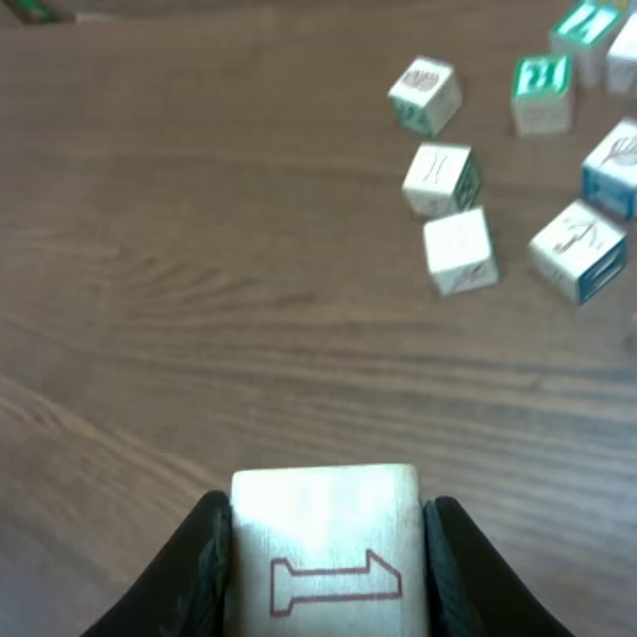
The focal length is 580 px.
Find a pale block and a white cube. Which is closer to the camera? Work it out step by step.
Pale block: at (328, 522), depth: about 8.2 cm
White cube: at (457, 245), depth: about 28.6 cm
Depths: 8.2 < 28.6
Answer: pale block
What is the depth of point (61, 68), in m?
0.613
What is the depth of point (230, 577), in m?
0.082
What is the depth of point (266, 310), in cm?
35.8
